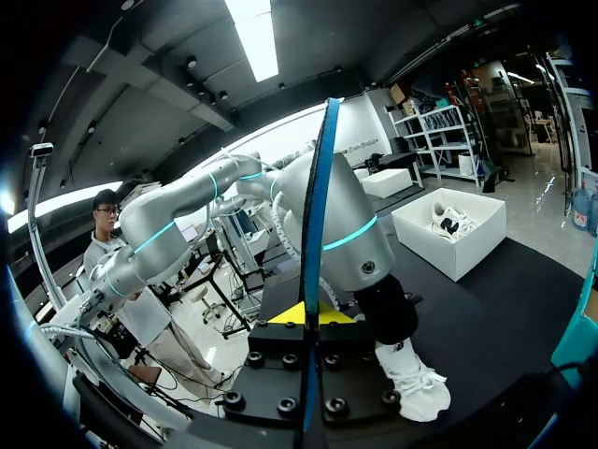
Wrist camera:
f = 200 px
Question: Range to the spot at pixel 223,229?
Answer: 1965 mm

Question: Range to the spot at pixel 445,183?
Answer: 3096 mm

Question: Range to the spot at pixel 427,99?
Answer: 2522 mm

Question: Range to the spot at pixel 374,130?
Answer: 4339 mm

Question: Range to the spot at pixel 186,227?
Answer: 4615 mm

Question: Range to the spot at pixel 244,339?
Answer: 1743 mm

